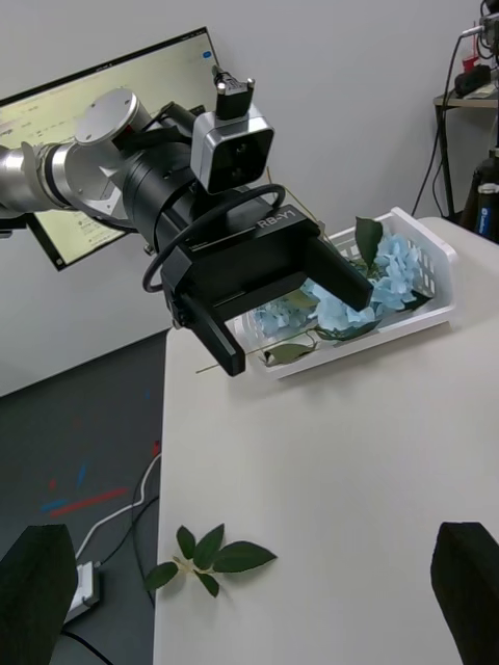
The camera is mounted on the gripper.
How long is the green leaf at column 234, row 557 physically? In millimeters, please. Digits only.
73
